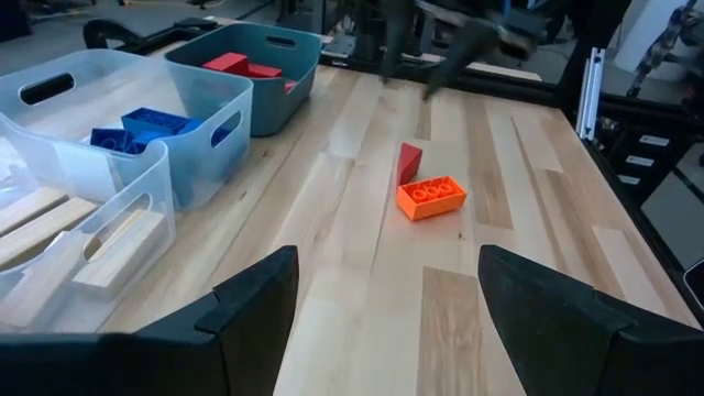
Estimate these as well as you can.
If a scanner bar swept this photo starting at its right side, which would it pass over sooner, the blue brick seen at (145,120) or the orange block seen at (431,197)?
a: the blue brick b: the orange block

b

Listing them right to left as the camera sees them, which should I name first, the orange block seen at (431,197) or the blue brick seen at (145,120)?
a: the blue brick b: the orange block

b

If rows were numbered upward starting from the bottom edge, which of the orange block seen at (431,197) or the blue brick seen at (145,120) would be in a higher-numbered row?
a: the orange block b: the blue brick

b

